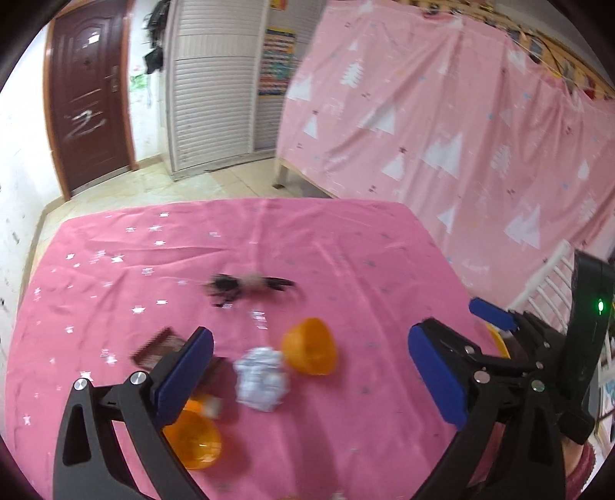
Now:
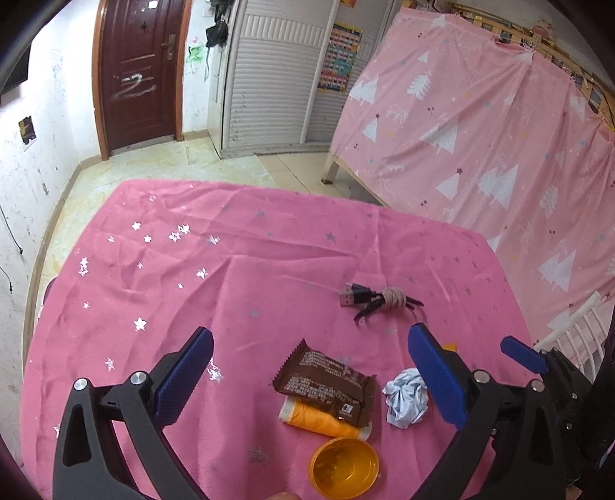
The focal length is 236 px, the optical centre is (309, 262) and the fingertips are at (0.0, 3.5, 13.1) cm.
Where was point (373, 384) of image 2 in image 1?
[224, 365]
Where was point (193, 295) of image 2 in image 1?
[100, 302]
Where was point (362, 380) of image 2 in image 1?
[213, 361]
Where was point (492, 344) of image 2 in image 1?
[406, 313]
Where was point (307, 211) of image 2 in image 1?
[196, 217]
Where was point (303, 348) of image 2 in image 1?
[165, 333]
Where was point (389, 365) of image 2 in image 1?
[248, 346]
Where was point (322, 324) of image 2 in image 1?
[187, 313]
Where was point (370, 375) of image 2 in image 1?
[222, 357]
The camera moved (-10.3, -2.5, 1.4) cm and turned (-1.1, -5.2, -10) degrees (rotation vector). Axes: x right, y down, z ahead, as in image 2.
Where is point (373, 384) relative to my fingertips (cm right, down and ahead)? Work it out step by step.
Match in image 1: (224, 365)
Lens distortion: too large to triangulate
Depth: about 14.1 cm
Right of the camera: about 4.4 cm
Down from the camera: about 8.3 cm
Offset = (right, down, depth) - fingertips = (4.4, 8.3, 14.1) - (0.0, 3.5, 13.1) = (4.4, 4.8, 1.0) cm
Between the fingers? no
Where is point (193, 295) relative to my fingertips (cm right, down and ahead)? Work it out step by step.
Match in image 1: (100, 302)
Lens distortion: too large to triangulate
Depth: about 16.8 cm
Right of the camera: about -9.0 cm
Down from the camera: about 2.6 cm
Offset = (right, down, depth) - fingertips = (-9.0, 2.6, 16.8) - (0.0, 3.5, 13.1) = (-9.0, -0.9, 3.7) cm
Between the fingers? no
